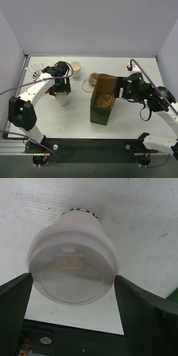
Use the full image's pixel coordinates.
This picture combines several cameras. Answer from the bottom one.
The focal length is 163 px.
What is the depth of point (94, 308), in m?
0.35
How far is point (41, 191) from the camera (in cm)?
22.3
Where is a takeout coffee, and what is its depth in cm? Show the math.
Pixel: (73, 269)
Edge pixels: (33, 283), (110, 239)
Span in pixels = sqrt((110 - 33)**2 + (283 - 239)**2) = 89 px
Real span ~ 8.3 cm
Depth = focal length * real span / span in pixels = 163 * 8.3 / 89 = 15.2 cm
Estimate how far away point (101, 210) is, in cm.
23.2
